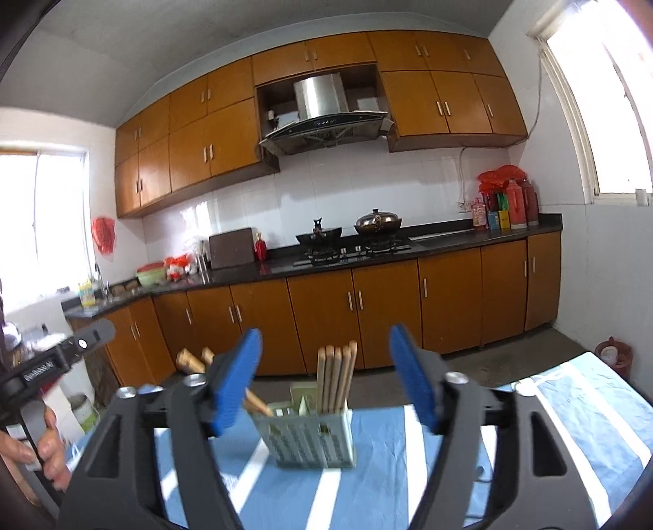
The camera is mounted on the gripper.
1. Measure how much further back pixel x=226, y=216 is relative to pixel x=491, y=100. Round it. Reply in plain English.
The distance from the camera to pixel x=226, y=216 exceeds that to pixel x=491, y=100 by 0.8 meters.
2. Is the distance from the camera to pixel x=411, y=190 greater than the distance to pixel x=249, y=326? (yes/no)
yes
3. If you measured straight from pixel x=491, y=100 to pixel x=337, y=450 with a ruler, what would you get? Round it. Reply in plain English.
Measured in 3D, the distance from pixel x=491, y=100 to pixel x=337, y=450 is 2.2 meters.
